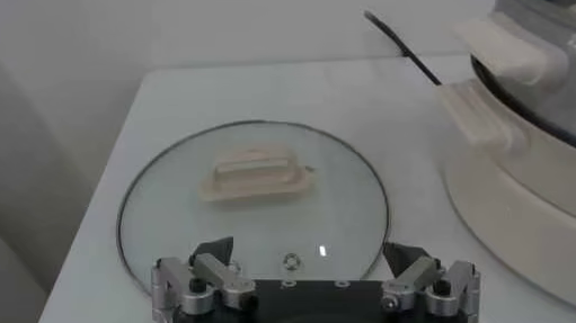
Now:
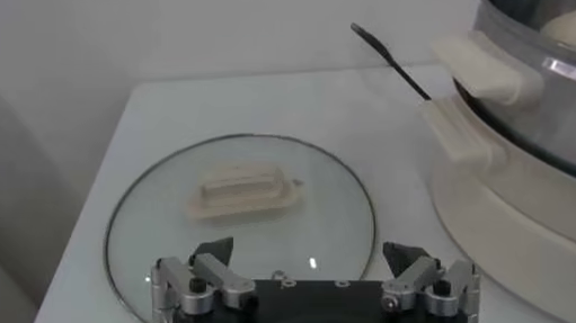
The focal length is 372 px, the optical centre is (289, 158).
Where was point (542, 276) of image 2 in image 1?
[560, 262]
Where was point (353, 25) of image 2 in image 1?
[365, 12]
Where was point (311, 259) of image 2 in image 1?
[321, 247]
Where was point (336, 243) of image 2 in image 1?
[349, 228]
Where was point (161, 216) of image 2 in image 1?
[174, 199]
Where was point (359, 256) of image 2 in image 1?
[370, 243]
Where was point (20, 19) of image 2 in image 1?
[34, 4]
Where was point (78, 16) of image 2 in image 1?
[91, 1]
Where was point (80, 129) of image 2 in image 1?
[91, 116]
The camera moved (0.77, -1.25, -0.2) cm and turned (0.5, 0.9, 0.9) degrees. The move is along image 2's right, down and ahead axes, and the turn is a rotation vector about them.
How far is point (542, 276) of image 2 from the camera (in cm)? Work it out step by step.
Match in image 1: (560, 262)
Lens distortion: small
Corrected for the turn = (560, 262) rotated by (-0.5, -0.9, -0.9) degrees = (553, 260)
Shift in y = 260 − 276 = -16 px
Pixels from centre = 260 − 158 = 102 px
Depth = (focal length × move down − pixels from centre × move ahead) ÷ shift = (372 × (-1.25) − 102 × (-0.2)) ÷ (-16) = (-465 − (-20.4)) ÷ (-16) = -444.6 ÷ (-16) = 27.8 cm
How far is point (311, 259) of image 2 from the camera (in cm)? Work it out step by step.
Match in image 1: (321, 247)
Lens distortion: small
Corrected for the turn = (321, 247) rotated by (-0.5, -0.9, -0.9) degrees = (317, 250)
Shift in y = 250 − 259 = -9 px, too small to triangulate
Depth by eye ≈ 34.9 cm
